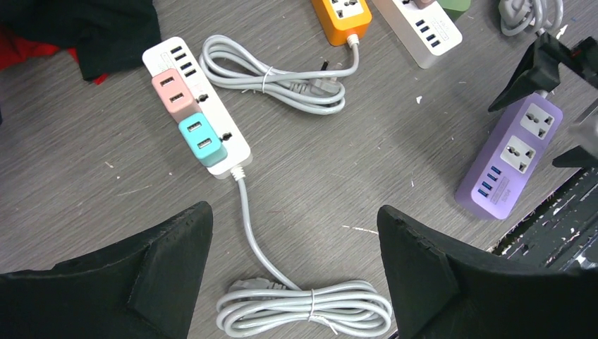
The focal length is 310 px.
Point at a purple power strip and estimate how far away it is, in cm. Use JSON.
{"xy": [507, 159], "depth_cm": 34.0}
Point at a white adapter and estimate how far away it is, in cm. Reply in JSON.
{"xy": [168, 54], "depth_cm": 32.5}
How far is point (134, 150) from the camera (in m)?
0.337
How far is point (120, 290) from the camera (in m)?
0.072
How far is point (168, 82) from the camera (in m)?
0.279
